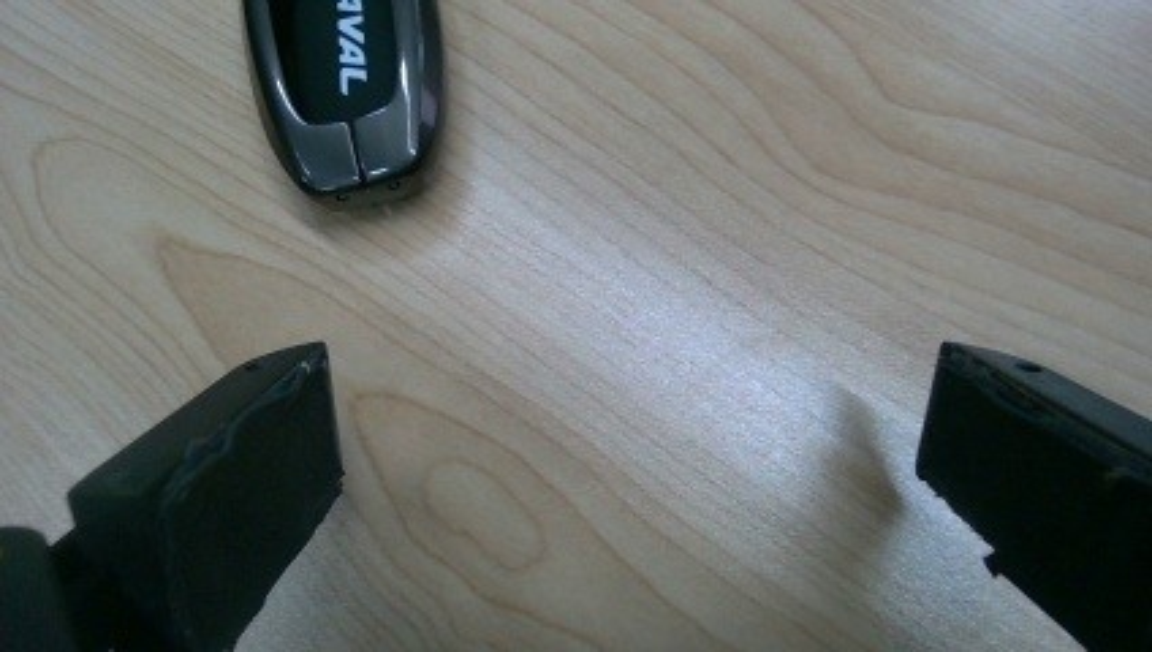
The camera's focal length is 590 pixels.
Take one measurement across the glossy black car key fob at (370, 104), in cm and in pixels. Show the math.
Actual span ≈ 3.5 cm
Edge pixels: (259, 104), (441, 104)
Span in pixels = 441 − 259 = 182 px
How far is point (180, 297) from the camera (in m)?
0.121
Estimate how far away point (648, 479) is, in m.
0.106
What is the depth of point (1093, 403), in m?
0.066
